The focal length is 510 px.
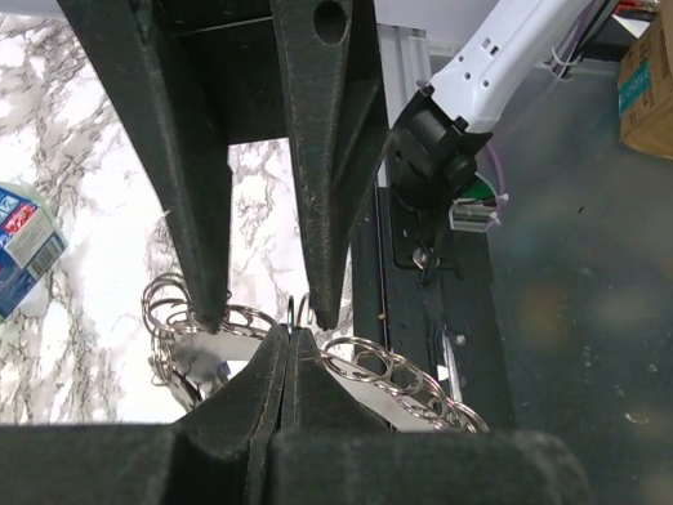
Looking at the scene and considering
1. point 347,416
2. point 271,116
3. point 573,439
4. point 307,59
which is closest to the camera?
point 347,416

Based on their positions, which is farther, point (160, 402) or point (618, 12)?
point (618, 12)

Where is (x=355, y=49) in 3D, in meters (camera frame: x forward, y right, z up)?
(0.151, 0.005, 0.060)

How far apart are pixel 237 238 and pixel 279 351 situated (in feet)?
1.459

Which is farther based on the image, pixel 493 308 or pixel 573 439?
pixel 493 308

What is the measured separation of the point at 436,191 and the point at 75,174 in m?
0.401

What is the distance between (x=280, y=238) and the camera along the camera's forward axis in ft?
1.837

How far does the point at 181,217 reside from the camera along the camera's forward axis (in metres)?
0.133

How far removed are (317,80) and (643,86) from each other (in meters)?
0.738

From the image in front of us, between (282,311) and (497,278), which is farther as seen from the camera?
(497,278)

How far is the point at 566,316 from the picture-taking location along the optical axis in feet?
1.883

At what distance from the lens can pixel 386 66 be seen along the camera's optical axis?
2.399 ft

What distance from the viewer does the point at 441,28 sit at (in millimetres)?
771

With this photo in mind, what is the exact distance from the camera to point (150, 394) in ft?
1.483

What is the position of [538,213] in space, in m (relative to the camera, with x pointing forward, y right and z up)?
(0.642, 0.251, 0.048)

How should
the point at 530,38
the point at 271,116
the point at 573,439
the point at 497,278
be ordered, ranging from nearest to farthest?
the point at 271,116
the point at 530,38
the point at 573,439
the point at 497,278

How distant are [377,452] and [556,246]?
2.115 feet

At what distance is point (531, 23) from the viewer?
42.1cm

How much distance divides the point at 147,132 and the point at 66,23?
68.2 centimetres

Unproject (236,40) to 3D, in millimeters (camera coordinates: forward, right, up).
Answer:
(148, -29, 62)

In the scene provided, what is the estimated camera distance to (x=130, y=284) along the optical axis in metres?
0.502

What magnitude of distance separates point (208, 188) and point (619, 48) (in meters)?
0.856

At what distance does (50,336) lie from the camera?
0.461 metres
